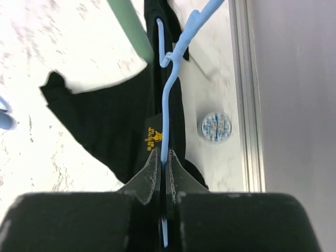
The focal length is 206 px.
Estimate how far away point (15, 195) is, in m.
0.503
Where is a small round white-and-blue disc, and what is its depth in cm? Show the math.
Position in the image: (216, 128)
Endpoints: (200, 127), (231, 127)
Size in the image = 231 − 200 = 31 px
Actual size ≈ 6.3 cm
Distance = focal length × actual size / size in the image = 206 × 6.3 / 31 = 41.9 cm
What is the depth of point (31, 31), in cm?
52.9
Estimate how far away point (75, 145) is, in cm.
50.3
